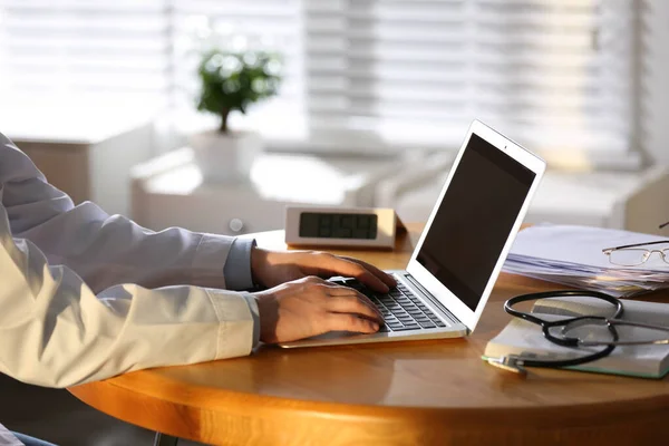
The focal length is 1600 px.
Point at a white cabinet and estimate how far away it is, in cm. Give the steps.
Location: (254, 196)
Edge pixels: (134, 201), (399, 170)
Size in the image = √((399 − 134)² + (201 − 170)²) = 267 px
True size ≈ 62.5 cm
Distance from the camera = focal length × true size / size in the image = 1600 × 62.5 / 267 = 374.5 cm
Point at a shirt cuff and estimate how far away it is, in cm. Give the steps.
Location: (239, 265)
Edge pixels: (236, 290), (242, 238)
Size in the image = √((242 − 236)² + (290 − 238)²) = 52 px
True size ≈ 7.3 cm
Distance from the camera = focal length × true size / size in the image = 1600 × 7.3 / 52 = 224.6 cm
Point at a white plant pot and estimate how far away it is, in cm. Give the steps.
Location: (225, 155)
Edge pixels: (194, 156), (261, 151)
Size in the image = √((261 − 194)² + (156 − 151)²) = 67 px
True size ≈ 16.1 cm
Distance from the camera = focal length × true size / size in the image = 1600 × 16.1 / 67 = 384.5 cm
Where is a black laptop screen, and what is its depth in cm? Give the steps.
Location: (475, 219)
Edge pixels: (451, 290), (500, 152)
Size in the image = √((500 − 451)² + (290 − 152)²) = 146 px
True size ≈ 19.0 cm
Distance from the camera = focal length × true size / size in the image = 1600 × 19.0 / 146 = 208.2 cm
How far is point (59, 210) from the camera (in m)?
2.322
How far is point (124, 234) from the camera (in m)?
2.259
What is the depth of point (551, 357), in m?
1.863
